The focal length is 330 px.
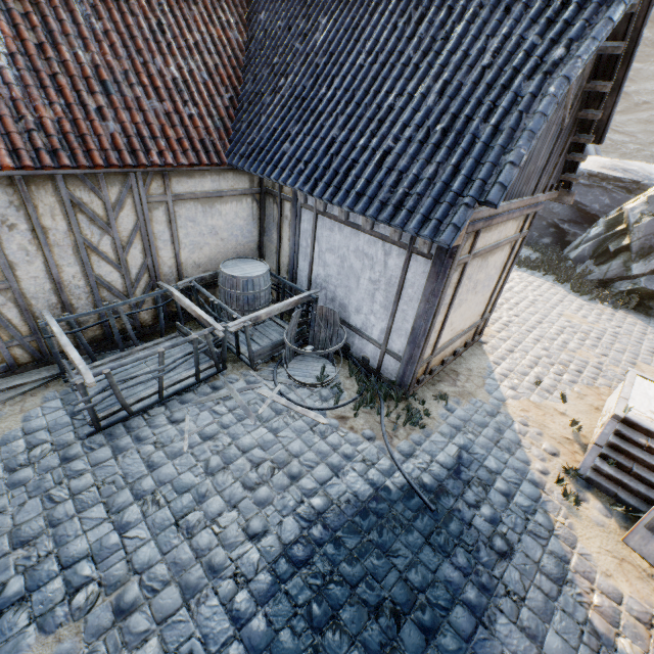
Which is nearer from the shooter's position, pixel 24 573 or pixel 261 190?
pixel 24 573

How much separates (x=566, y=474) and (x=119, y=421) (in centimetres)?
636

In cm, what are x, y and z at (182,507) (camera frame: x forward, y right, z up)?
(376, -166, -207)

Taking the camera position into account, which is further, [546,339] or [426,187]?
[546,339]

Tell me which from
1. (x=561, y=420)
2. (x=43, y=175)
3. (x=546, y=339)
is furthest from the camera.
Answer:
(x=546, y=339)

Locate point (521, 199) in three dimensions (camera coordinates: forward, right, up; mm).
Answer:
(4949, 2946, 1926)

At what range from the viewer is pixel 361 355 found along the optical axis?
6.11 m

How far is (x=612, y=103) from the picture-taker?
15.5ft

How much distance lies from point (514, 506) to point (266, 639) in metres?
3.27

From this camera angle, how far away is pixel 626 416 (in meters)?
4.75

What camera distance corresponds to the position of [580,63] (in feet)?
10.2

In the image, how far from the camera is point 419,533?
3.81m

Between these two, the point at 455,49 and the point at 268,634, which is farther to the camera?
the point at 455,49

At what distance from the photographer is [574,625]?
3254mm

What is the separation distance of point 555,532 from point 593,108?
5.98 m

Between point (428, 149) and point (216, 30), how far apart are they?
5.55 meters

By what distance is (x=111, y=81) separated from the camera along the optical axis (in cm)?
483

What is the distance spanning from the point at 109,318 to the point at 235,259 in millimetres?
2461

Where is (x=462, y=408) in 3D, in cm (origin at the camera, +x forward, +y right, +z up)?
(556, 230, -138)

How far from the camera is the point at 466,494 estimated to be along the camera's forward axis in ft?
14.0

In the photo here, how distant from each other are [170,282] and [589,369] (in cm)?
868

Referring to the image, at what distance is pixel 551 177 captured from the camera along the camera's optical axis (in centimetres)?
553

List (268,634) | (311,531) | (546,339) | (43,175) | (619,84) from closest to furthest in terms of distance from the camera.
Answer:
(268,634), (311,531), (43,175), (619,84), (546,339)
